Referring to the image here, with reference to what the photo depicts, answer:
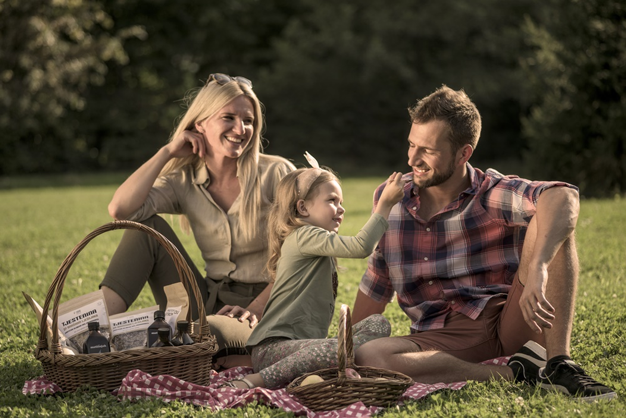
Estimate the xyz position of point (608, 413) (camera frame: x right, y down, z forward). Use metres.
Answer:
(1.32, 0.91, 3.22)

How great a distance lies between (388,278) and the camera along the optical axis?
436 centimetres

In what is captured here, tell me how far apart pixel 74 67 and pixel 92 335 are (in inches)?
797

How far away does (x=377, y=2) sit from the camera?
2600cm

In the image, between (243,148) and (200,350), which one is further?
(243,148)

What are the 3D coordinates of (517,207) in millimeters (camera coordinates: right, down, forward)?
(1110, -10, 3898)

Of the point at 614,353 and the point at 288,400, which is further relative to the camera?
the point at 614,353

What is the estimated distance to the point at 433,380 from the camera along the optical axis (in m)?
3.78

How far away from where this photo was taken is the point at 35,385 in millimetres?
3736

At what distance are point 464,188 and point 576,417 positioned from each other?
1464mm

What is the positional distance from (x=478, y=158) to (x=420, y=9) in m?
5.69

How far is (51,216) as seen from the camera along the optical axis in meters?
12.0

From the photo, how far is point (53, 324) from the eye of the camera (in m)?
3.55

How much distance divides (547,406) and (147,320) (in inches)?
83.7

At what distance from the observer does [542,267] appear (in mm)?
3471

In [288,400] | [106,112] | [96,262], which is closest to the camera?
[288,400]

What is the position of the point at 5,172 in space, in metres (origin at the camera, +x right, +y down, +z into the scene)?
(-9.48, -1.13, 22.17)

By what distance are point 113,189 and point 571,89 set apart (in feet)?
35.4

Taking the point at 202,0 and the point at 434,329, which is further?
the point at 202,0

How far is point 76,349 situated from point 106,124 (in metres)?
22.2

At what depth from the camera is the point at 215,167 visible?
477cm

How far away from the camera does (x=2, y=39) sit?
821 inches

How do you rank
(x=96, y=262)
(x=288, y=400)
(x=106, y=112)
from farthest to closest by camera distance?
1. (x=106, y=112)
2. (x=96, y=262)
3. (x=288, y=400)
